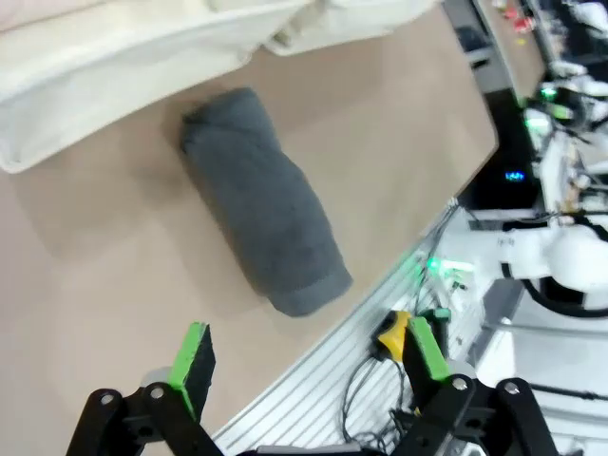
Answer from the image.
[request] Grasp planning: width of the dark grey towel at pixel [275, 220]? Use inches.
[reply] 3.3 in
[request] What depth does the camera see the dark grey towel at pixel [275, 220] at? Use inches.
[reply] 11.1 in
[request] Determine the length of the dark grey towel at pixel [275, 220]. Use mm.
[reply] 201 mm
